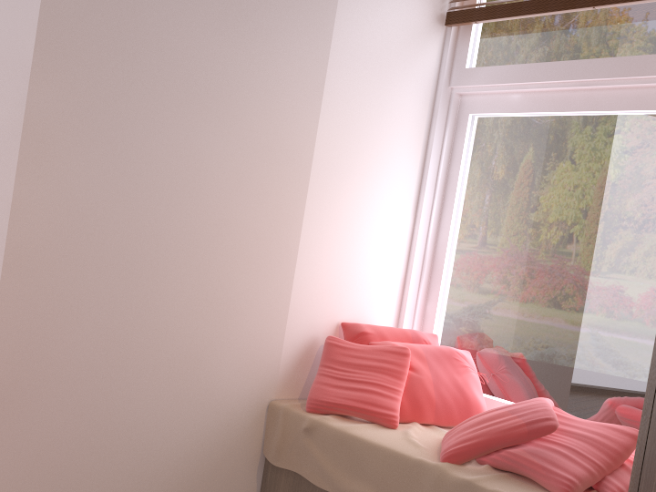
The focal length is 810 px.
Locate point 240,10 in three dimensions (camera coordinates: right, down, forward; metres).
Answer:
(-0.30, -0.81, 2.83)

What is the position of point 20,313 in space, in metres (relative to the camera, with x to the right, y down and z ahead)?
(-0.97, 0.22, 2.56)

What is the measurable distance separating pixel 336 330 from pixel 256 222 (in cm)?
57

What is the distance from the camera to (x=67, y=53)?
8.45 feet

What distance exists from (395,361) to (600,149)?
42.1 inches

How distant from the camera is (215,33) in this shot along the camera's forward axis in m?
2.80

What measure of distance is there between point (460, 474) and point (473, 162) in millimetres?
1457

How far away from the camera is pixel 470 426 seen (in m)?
2.50

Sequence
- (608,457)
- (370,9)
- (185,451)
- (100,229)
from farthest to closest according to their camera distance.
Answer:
(370,9) > (185,451) > (100,229) > (608,457)

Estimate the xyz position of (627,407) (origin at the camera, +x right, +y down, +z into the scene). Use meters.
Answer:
(1.02, 0.55, 2.73)

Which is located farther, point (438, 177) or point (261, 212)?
point (438, 177)

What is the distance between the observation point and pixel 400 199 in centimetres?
333

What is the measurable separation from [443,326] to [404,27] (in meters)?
1.22

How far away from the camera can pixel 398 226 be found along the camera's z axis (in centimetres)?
334

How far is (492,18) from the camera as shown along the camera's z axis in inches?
125

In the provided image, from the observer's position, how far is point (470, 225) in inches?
131

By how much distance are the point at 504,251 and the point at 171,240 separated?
4.27 ft

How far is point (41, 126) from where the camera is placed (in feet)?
8.37

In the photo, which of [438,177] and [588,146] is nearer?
[588,146]

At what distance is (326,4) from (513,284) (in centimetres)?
127

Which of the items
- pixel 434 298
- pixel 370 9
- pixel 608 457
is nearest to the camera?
pixel 608 457

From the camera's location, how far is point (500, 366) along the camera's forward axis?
3.13m

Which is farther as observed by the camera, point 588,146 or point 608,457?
point 588,146
